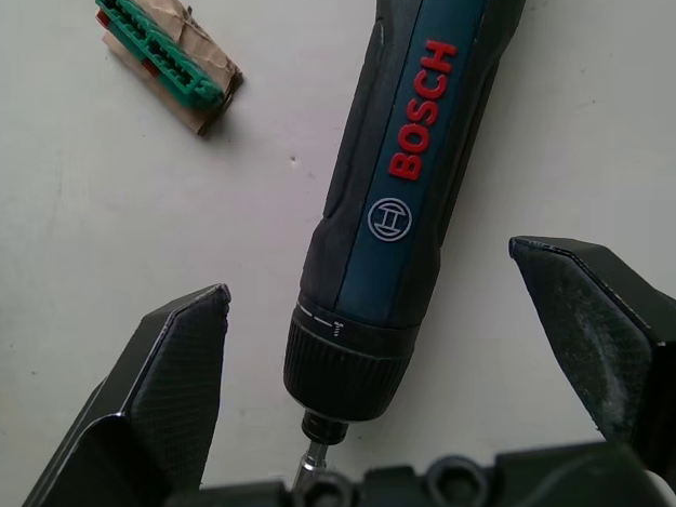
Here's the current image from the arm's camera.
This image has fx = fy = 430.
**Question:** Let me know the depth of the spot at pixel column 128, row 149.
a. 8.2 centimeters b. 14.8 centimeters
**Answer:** b. 14.8 centimeters

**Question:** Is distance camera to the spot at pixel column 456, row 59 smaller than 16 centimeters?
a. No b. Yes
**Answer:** b. Yes

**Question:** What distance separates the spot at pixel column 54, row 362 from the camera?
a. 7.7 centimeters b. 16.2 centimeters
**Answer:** b. 16.2 centimeters

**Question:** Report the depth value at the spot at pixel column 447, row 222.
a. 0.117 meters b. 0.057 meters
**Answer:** a. 0.117 meters

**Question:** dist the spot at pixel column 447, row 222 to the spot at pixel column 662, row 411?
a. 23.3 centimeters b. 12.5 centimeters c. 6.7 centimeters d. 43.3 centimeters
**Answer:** c. 6.7 centimeters

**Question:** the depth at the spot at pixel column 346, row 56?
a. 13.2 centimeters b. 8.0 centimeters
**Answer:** a. 13.2 centimeters

